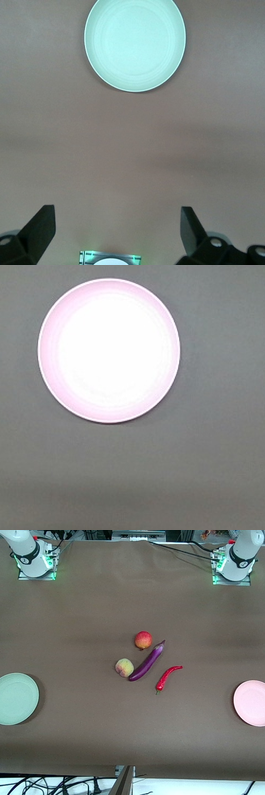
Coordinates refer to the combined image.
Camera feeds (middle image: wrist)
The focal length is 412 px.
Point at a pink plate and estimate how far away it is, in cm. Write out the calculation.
Pixel: (109, 350)
Endpoints: (109, 279), (109, 423)
Apparent span = 423 − 279 = 144 px
Physical span ≈ 19.9 cm
Depth = focal length × physical span / apparent span = 412 × 19.9 / 144 = 56.9 cm
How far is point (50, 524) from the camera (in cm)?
62.2
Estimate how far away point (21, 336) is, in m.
0.594
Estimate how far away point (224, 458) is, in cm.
60.5
